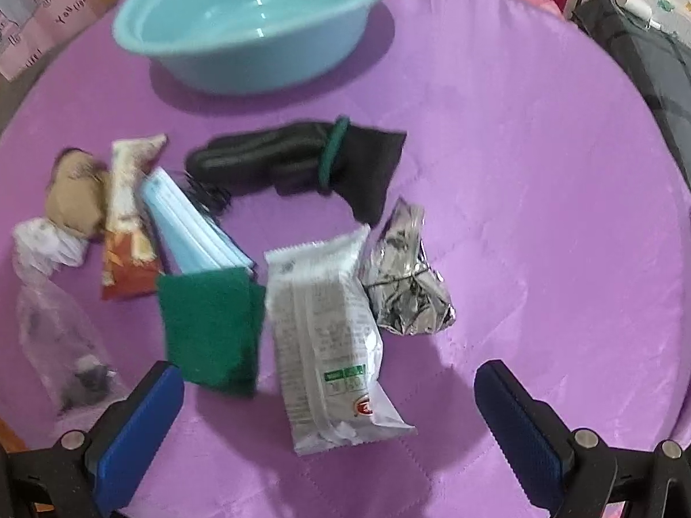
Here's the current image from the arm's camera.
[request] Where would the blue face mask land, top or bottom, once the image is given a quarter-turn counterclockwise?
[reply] bottom
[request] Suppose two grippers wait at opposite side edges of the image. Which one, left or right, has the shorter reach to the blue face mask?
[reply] left
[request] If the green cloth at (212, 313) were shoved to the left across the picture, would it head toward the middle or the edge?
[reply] the edge
